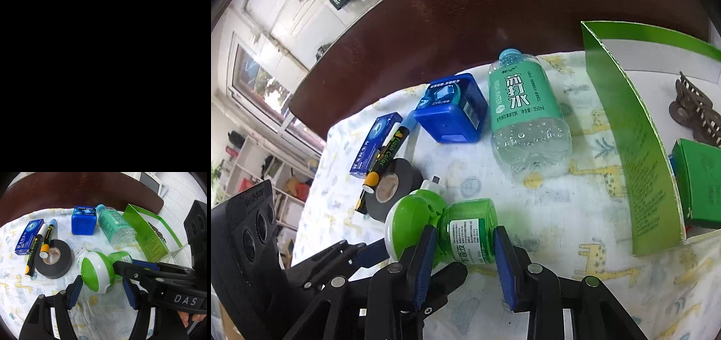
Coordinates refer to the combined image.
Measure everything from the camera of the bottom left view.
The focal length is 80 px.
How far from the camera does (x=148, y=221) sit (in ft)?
1.077

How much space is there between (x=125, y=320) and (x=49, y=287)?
0.483ft

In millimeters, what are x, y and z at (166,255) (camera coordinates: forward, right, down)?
(159, 162, -3)

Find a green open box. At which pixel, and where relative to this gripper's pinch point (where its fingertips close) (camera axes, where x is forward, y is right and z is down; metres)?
(148, 232), offset (0.051, 0.122, -0.098)

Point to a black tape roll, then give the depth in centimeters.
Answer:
(53,258), 13.2 centimeters

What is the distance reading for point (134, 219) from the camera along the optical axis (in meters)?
0.219

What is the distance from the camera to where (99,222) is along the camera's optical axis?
19.7 centimetres

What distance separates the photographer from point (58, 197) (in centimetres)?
14.8

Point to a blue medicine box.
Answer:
(29,236)

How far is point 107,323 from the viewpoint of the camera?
9.8cm

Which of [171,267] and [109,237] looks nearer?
[171,267]

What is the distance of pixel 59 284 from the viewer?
0.112 m

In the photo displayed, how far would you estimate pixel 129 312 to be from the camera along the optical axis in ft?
0.384

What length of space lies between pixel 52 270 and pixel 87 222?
0.374 feet

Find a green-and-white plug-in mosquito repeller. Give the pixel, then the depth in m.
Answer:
(96,271), 0.090 m

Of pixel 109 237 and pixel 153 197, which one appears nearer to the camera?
pixel 109 237

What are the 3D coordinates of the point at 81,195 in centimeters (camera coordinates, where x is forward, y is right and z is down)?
(17.3, -6.6, -17.7)

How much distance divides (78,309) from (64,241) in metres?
0.141

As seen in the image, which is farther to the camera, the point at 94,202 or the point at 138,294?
the point at 94,202

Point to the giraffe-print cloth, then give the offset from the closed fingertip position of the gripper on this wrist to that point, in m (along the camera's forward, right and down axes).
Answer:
(97, 311), offset (-0.024, -0.010, 0.056)

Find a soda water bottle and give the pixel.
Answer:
(113,223)

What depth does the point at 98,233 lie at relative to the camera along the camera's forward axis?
7.77 inches

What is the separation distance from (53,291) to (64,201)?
0.230 meters
